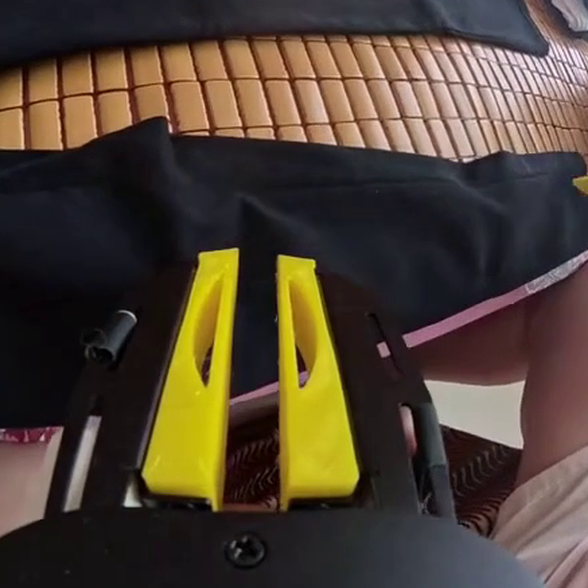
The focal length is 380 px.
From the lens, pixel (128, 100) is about 231 millimeters away.
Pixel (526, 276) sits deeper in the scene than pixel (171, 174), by 149 millimeters.
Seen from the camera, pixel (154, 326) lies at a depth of 90 millimeters.
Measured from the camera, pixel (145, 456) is 66 millimeters away.
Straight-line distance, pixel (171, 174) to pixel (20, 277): 112 millimeters.
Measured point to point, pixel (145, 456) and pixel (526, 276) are 414 millimeters apart.
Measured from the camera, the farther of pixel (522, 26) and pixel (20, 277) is pixel (522, 26).
